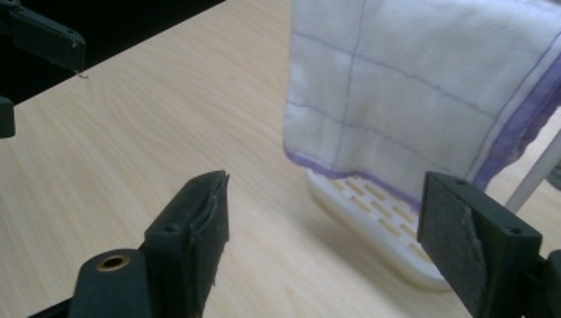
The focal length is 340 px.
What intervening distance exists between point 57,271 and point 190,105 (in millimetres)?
224

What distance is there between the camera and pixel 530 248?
0.065 metres

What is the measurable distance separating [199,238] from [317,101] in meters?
0.160

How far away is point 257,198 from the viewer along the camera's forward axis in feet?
1.073

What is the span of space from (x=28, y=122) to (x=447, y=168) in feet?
1.608

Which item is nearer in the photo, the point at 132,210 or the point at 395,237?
the point at 395,237

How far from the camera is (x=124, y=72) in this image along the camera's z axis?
1.607 feet

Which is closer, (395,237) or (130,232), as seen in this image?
(395,237)

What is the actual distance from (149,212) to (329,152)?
198 millimetres

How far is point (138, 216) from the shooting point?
1.084 ft

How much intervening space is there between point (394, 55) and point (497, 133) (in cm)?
5.9

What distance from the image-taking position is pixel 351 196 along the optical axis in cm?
30.1

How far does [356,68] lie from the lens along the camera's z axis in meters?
0.184

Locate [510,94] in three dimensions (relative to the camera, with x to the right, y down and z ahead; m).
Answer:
(0.092, -0.026, 0.133)

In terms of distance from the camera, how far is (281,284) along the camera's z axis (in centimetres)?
27.1

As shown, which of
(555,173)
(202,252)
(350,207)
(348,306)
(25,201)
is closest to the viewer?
(202,252)

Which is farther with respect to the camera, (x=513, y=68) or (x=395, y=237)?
(x=395, y=237)

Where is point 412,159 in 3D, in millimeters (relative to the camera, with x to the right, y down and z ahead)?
(76, 0, 192)

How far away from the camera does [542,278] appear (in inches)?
2.50

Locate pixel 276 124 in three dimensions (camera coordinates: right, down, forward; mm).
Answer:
(-4, -39, 388)

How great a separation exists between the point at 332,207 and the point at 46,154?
1.109 ft

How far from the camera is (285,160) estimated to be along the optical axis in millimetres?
353

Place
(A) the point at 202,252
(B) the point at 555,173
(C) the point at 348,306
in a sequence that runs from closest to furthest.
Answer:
(A) the point at 202,252, (C) the point at 348,306, (B) the point at 555,173
